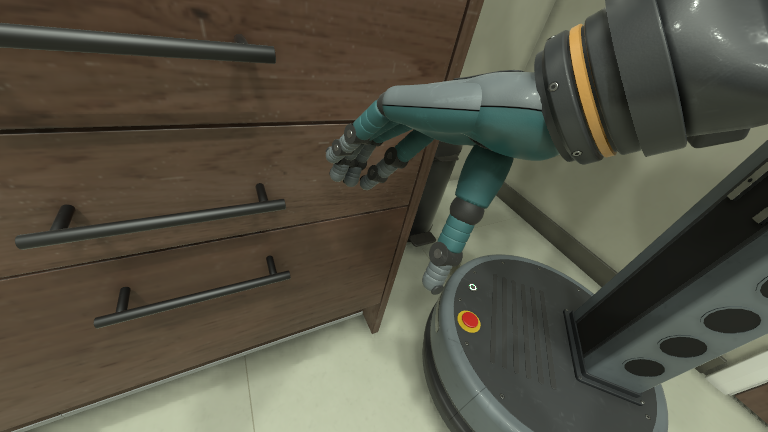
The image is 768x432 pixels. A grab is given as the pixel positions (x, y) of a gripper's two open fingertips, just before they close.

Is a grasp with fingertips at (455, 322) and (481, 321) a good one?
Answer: Yes

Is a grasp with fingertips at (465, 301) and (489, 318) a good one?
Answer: No

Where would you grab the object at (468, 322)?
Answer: [[457, 312], [481, 331]]

